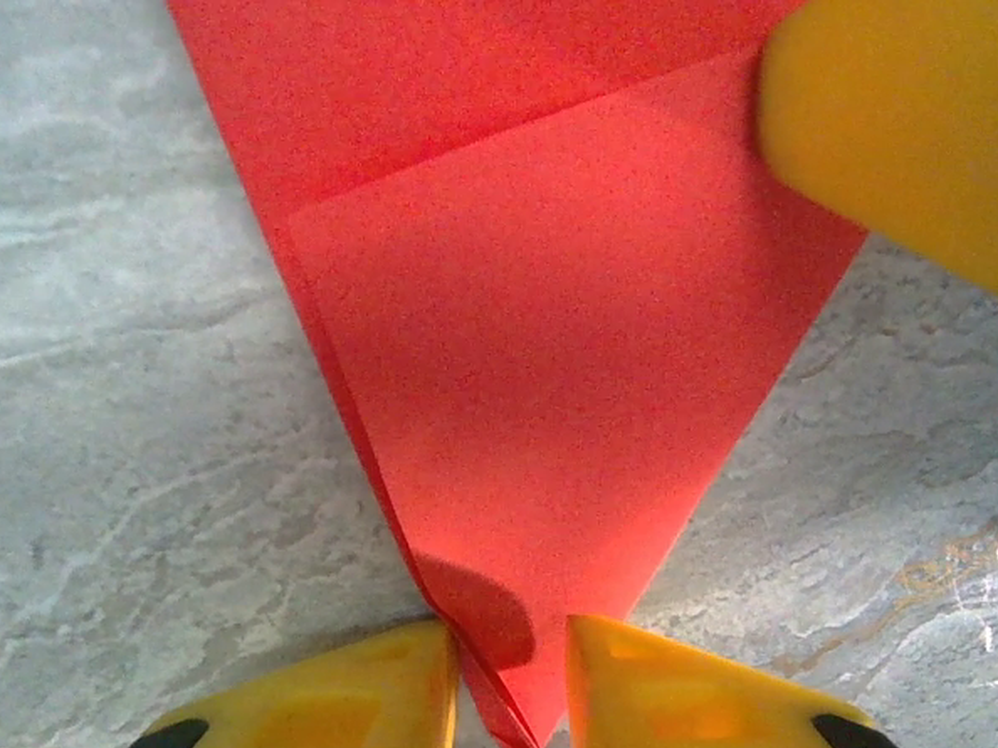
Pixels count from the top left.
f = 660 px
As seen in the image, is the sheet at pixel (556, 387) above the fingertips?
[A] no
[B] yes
B
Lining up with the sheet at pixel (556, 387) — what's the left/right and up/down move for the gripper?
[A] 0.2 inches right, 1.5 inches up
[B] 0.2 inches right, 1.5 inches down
A
